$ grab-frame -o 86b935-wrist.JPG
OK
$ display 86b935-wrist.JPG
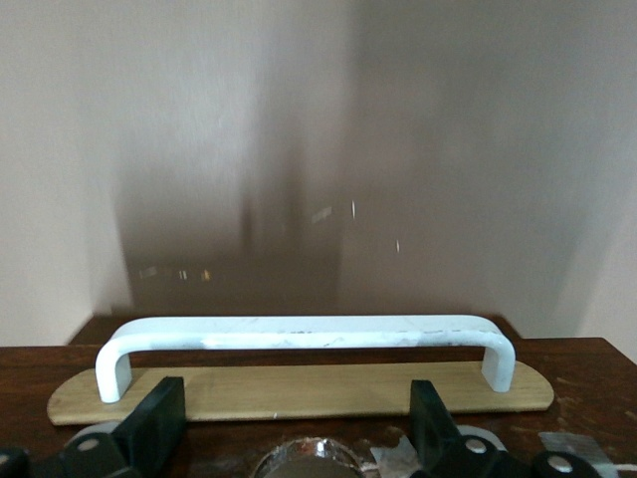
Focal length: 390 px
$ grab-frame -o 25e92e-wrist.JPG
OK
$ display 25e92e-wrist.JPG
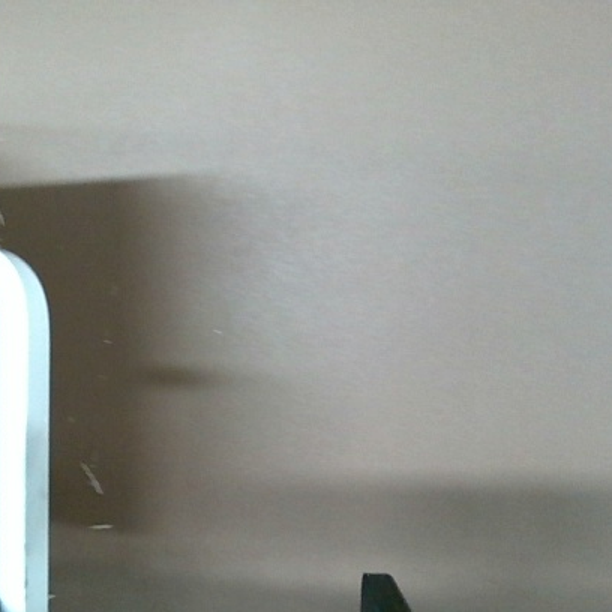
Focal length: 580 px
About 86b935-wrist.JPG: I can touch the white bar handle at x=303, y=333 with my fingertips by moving 0.1in to the right, 0.9in up and 0.1in forward.
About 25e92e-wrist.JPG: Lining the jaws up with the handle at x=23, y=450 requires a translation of 1.3in to the left and 1.9in up.
